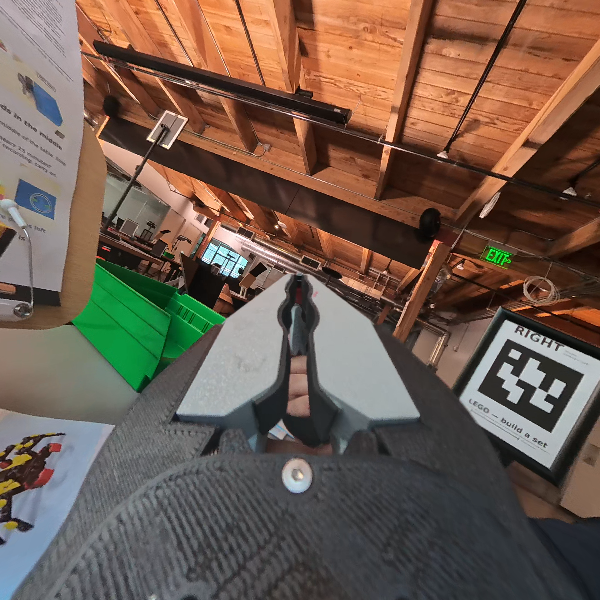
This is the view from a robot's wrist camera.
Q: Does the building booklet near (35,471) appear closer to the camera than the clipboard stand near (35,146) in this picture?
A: yes
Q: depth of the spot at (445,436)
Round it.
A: 6 centimetres
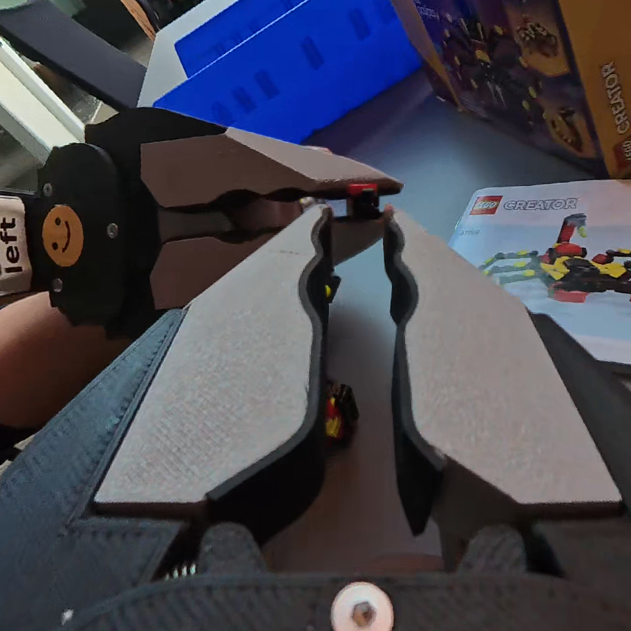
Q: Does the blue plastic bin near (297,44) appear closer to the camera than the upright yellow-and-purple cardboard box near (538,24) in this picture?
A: no
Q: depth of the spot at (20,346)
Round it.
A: 35 centimetres
